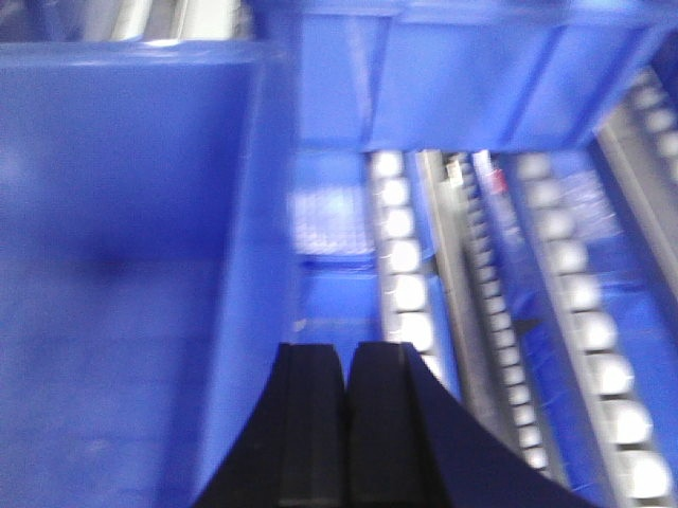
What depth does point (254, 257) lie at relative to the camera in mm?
193

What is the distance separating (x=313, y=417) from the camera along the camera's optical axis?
0.093m

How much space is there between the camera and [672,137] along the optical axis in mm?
549

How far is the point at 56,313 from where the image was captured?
1.244 ft

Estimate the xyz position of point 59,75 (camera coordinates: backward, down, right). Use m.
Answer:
(-0.260, -0.079, -0.135)

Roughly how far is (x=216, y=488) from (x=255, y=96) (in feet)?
0.623

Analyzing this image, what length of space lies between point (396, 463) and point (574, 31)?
42.6 cm

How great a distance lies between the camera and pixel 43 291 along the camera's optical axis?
1.293 ft

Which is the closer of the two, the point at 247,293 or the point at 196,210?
the point at 247,293

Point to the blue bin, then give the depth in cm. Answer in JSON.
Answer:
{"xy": [118, 266], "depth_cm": 37.2}

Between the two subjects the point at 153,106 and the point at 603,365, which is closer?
the point at 153,106

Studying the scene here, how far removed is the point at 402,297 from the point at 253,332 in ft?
0.846

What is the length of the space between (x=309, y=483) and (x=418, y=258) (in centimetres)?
38.4

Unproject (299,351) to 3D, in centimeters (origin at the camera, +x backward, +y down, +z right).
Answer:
(-11.3, 2.5, -0.8)

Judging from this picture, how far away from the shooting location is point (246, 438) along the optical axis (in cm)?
8.7

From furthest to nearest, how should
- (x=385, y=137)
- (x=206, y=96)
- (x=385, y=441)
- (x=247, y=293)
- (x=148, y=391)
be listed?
(x=385, y=137) → (x=148, y=391) → (x=206, y=96) → (x=247, y=293) → (x=385, y=441)

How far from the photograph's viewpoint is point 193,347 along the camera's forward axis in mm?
346

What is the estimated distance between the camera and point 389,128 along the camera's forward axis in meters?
0.487
